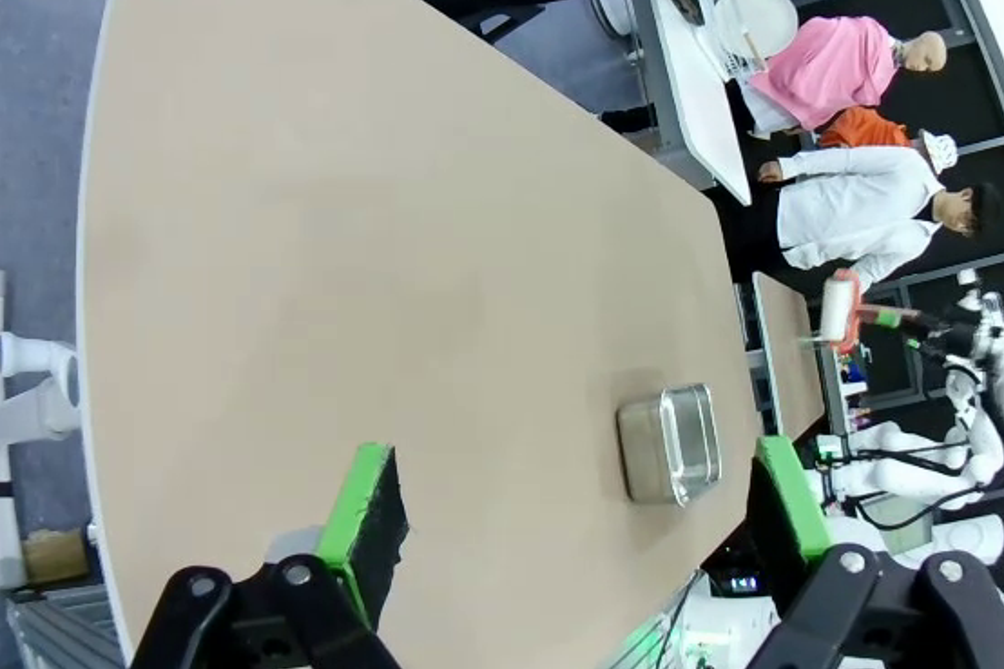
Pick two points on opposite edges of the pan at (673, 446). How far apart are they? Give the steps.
Real span ≈ 11.6 cm
Opposite edges: (661, 392), (677, 504)
Apparent span = sqrt((677 - 661)^2 + (504 - 392)^2) = 113 px
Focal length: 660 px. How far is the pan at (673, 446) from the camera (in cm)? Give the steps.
Depth = focal length * real span / apparent span = 660 * 11.6 / 113 = 67.8 cm
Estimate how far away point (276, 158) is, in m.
0.356
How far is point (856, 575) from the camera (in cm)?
9.4
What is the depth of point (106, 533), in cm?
21.6
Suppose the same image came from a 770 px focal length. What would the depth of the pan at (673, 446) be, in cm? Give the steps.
Depth = focal length * real span / apparent span = 770 * 11.6 / 113 = 79.0 cm
